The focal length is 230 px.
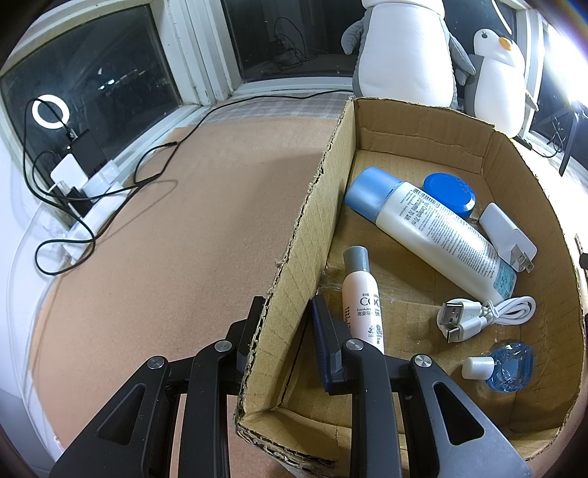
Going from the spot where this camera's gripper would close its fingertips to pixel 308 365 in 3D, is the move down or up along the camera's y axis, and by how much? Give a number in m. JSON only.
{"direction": "down", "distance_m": 0.032}

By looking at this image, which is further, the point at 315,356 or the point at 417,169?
the point at 417,169

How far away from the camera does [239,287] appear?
15.4cm

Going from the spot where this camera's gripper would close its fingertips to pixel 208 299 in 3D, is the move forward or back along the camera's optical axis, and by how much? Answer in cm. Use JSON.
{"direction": "forward", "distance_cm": 2.1}

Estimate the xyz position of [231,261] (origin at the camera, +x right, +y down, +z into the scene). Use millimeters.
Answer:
(-44, 13, 168)

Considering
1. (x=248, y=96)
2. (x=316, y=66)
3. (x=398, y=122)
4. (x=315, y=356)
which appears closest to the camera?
(x=315, y=356)

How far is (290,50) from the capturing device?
363mm

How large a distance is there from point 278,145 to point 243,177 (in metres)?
0.069

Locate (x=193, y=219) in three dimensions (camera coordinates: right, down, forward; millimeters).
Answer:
(-93, -25, 203)

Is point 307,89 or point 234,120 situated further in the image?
point 307,89

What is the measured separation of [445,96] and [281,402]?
413mm

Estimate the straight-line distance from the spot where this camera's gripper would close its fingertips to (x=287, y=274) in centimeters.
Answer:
5.1

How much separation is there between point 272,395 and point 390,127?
0.245 m

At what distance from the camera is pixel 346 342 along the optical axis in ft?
0.258

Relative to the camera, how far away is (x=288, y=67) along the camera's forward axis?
40.0 centimetres

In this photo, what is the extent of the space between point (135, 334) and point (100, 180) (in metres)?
0.225

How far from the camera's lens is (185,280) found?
163 mm

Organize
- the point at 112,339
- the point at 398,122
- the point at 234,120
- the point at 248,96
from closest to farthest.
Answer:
the point at 112,339 < the point at 398,122 < the point at 234,120 < the point at 248,96

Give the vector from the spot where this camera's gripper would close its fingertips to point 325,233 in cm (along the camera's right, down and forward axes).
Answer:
(2.1, -4.2, 0.4)

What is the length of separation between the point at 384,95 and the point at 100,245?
444 mm

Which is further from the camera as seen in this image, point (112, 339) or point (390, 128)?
point (390, 128)

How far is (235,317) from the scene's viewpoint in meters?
0.141

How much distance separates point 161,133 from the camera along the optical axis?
36.5cm

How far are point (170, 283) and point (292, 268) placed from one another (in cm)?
12.4

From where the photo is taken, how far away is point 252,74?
43.7cm

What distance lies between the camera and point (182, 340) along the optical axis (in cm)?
13.4

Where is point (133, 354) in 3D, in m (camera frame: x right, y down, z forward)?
(-0.121, 0.085, 0.129)
